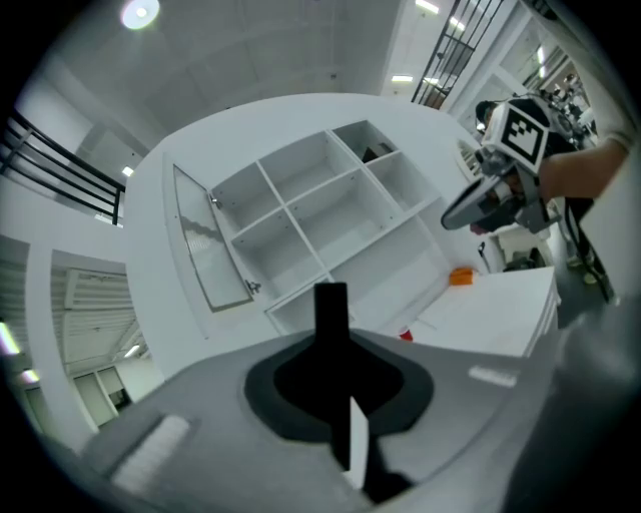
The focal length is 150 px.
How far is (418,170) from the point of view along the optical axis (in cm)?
65.5

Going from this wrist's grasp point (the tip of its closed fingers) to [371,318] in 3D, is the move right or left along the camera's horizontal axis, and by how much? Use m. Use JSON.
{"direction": "right", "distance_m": 0.236}

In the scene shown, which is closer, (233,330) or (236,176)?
(233,330)

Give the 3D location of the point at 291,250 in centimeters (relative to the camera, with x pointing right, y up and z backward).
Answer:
(-18.4, 2.4, -81.1)

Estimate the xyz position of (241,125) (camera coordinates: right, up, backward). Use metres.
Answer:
(-0.713, 1.104, -0.951)

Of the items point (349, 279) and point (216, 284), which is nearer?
point (216, 284)

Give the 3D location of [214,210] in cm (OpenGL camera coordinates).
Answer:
(-48.2, 19.4, -55.8)

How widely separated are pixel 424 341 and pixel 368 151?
96.4 cm

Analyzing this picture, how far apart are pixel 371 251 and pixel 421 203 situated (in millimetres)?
358

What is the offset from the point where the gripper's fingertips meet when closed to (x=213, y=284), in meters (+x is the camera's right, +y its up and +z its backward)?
(-0.307, -0.023, -0.238)

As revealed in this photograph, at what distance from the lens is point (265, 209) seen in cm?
84.0

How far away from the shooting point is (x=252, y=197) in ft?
2.77

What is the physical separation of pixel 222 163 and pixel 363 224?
1082 millimetres

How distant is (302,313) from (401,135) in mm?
1170

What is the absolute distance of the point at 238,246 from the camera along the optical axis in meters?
0.63

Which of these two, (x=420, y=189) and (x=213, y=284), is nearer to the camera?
(x=213, y=284)

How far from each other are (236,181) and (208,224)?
333 millimetres

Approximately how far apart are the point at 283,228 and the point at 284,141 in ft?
2.29

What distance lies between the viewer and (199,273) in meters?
0.31

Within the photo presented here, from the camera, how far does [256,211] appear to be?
0.83 m

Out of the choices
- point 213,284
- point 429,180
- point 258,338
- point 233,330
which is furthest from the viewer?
point 429,180

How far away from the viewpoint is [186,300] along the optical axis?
0.23 metres

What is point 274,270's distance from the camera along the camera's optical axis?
791 millimetres

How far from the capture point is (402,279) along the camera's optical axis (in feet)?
2.64

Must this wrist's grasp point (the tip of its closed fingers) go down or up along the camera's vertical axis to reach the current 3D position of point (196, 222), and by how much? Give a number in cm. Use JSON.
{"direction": "up", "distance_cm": 15.9}

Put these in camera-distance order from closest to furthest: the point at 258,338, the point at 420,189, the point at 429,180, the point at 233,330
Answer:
1. the point at 233,330
2. the point at 258,338
3. the point at 429,180
4. the point at 420,189

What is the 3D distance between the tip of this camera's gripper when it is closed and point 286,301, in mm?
471
